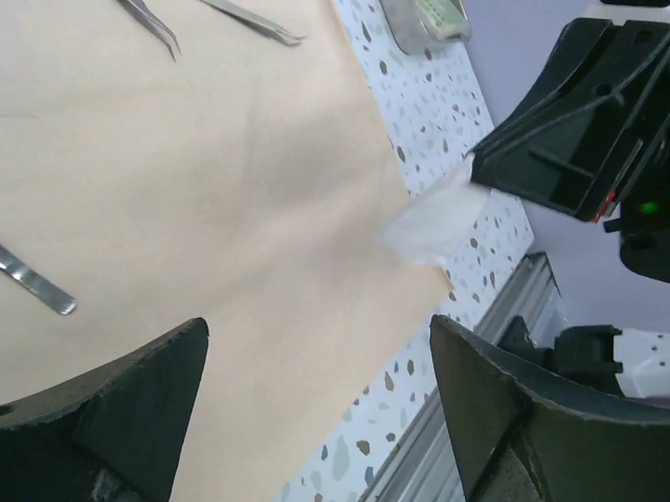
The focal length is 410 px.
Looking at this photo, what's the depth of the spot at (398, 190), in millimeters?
It's about 465 millimeters away.

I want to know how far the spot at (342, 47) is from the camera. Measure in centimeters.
44.1 centimeters or so.

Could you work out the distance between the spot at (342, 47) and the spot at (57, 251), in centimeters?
My estimate is 34.8 centimeters.

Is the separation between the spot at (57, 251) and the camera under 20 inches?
Yes

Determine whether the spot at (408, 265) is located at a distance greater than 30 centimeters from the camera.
Yes

